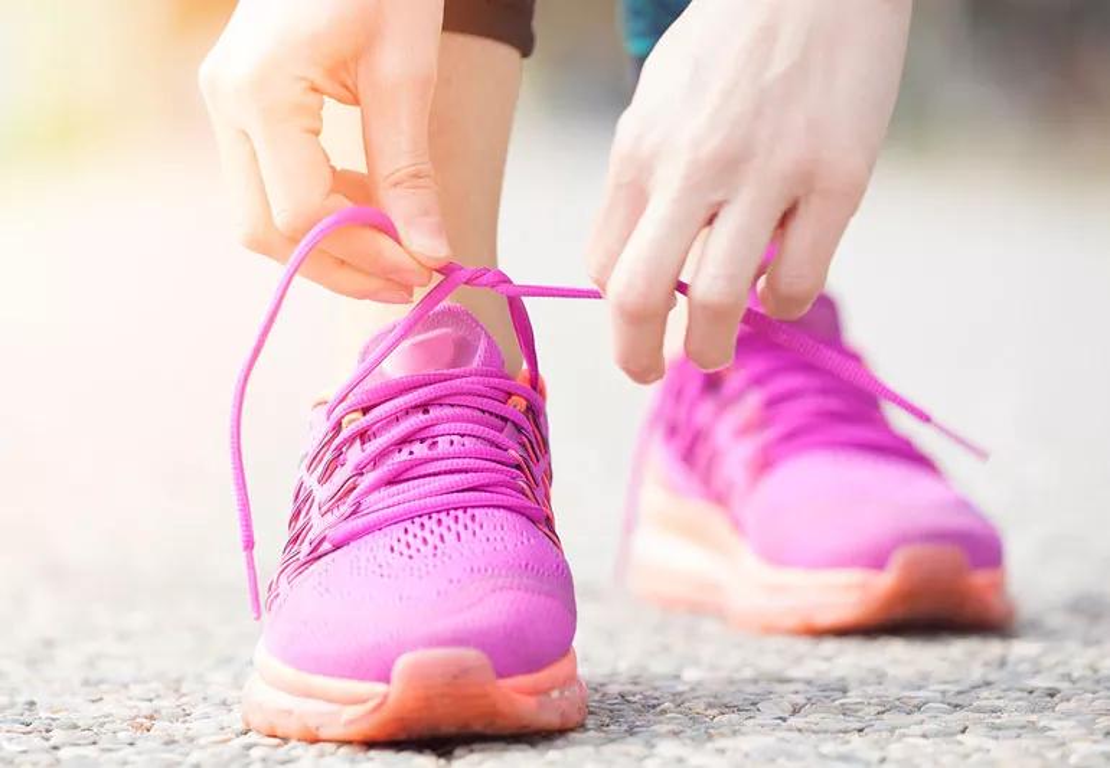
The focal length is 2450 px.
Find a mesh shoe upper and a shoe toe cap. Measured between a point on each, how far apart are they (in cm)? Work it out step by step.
Mesh shoe upper: at (434, 542), depth ~ 72.8 cm
Shoe toe cap: at (428, 597), depth ~ 70.3 cm
Difference in the image plane ~ 1.4 cm
Depth difference = 72.8 - 70.3 = 2.5 cm
Total distance = sqrt(difference in the image plane**2 + depth difference**2) = sqrt(1.4**2 + 2.5**2) = 2.9 cm
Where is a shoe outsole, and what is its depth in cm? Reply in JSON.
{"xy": [799, 595], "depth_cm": 92.7}
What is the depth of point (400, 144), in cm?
72.0
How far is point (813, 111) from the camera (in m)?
0.686
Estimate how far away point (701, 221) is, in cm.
68.5
